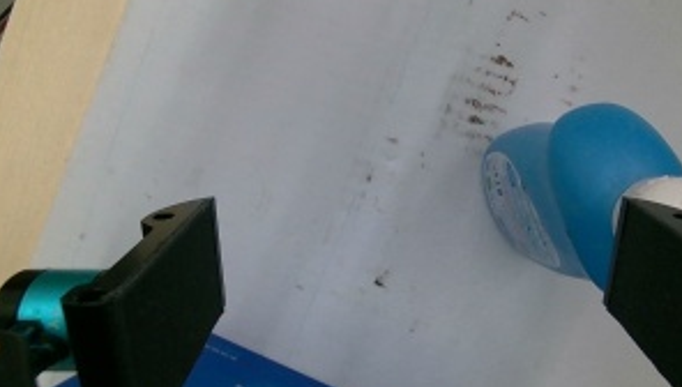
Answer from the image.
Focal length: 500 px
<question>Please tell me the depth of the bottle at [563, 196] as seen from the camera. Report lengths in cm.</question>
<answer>19.9 cm.</answer>
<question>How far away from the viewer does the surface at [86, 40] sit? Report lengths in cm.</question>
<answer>38.1 cm.</answer>
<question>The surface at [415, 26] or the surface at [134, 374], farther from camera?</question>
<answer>The surface at [415, 26].</answer>
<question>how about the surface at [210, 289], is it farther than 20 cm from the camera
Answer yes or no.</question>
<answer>No.</answer>
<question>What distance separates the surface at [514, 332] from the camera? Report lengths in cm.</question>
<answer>35.3 cm.</answer>
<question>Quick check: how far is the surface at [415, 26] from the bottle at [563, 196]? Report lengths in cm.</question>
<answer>20.2 cm.</answer>
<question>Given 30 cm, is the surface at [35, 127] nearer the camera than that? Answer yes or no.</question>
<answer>No.</answer>
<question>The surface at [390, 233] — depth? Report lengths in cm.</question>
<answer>36.1 cm.</answer>
